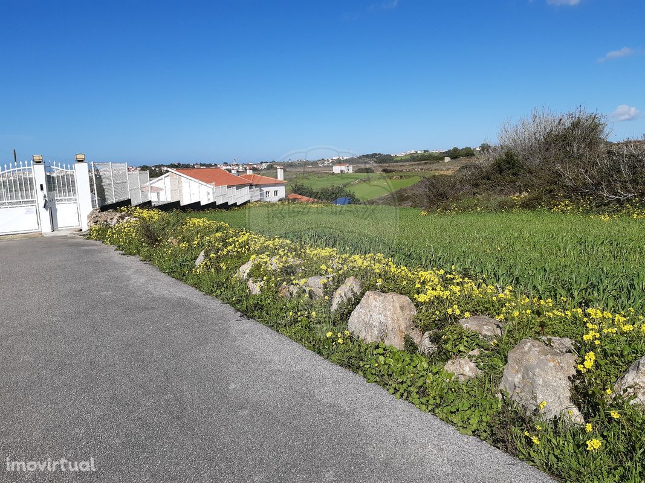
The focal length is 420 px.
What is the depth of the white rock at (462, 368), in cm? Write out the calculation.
Edges: (444, 370), (480, 370)
Physical span ≈ 32.3 cm
Span in pixels = 480 − 444 = 36 px
Distance = focal length × physical span ÷ span in pixels = 420 × 32.3 ÷ 36 = 376.8 cm
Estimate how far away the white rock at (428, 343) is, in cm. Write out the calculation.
Edges: (427, 331), (427, 354)
Physical span ≈ 23.9 cm
Span in pixels = 354 − 331 = 23 px
Distance = focal length × physical span ÷ span in pixels = 420 × 23.9 ÷ 23 = 436.4 cm
